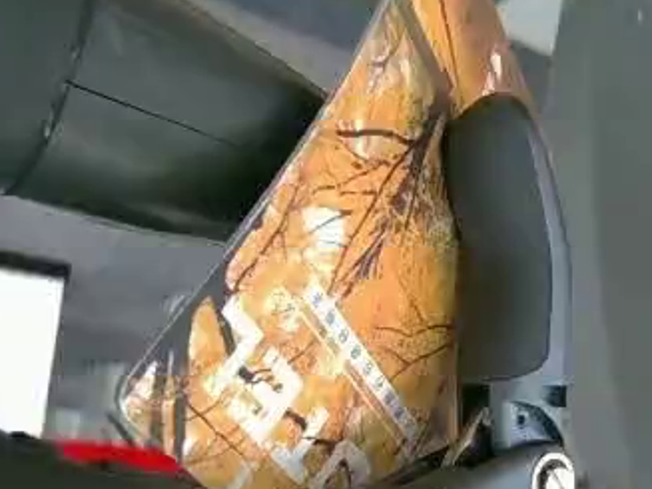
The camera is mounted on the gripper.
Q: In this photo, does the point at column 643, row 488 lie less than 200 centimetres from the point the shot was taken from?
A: yes
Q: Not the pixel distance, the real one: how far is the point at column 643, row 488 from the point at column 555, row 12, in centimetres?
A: roughly 87 centimetres
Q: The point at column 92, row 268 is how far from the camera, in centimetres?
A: roughly 279 centimetres
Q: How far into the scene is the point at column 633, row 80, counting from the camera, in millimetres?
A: roughly 1351 millimetres
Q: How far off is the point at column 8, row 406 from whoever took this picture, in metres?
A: roughly 2.50 metres
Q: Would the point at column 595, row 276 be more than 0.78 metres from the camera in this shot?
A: yes
